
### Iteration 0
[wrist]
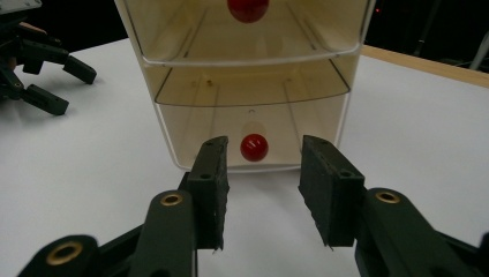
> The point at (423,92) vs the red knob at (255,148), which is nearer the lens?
red knob at (255,148)
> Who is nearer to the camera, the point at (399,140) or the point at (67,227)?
point at (67,227)
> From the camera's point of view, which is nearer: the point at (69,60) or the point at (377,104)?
point at (377,104)
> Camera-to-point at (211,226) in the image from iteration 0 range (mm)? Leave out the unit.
76
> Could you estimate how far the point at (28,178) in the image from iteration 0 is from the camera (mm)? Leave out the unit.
223

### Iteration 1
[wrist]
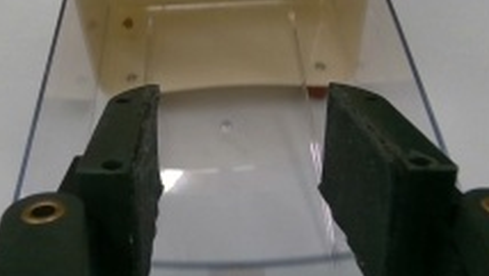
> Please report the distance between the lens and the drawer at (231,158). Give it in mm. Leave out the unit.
229
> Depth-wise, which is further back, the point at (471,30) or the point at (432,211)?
point at (471,30)
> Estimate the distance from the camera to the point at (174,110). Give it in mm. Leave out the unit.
252
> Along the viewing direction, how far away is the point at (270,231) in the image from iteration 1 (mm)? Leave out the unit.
203
